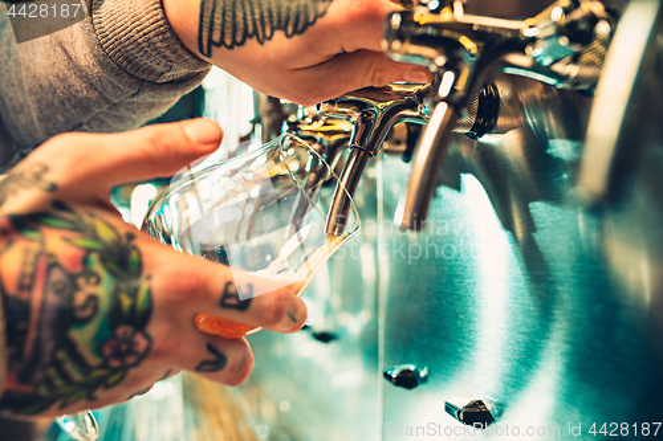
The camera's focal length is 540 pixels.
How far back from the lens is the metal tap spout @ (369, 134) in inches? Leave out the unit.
11.2
